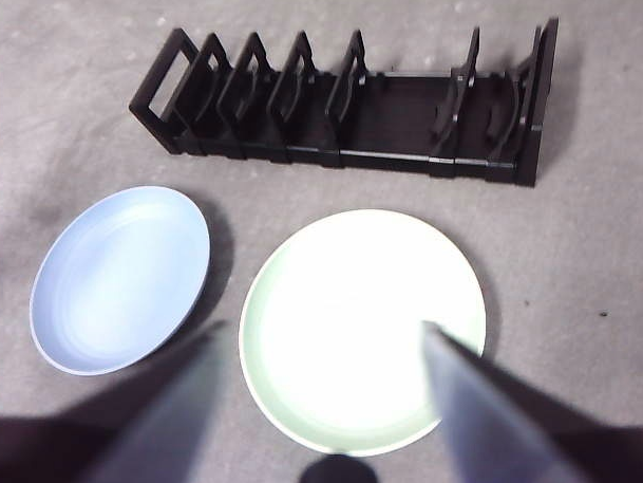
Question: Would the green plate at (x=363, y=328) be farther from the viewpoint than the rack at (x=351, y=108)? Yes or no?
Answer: No

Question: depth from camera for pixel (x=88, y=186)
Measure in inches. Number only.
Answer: 22.9

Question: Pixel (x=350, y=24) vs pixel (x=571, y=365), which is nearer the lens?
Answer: pixel (x=571, y=365)

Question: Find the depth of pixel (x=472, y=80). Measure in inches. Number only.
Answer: 17.8

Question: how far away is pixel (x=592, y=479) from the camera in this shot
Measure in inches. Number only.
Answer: 2.5

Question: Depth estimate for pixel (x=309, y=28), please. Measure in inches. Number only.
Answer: 23.5

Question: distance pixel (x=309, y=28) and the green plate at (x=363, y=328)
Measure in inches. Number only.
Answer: 15.6

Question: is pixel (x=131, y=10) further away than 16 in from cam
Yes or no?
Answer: Yes

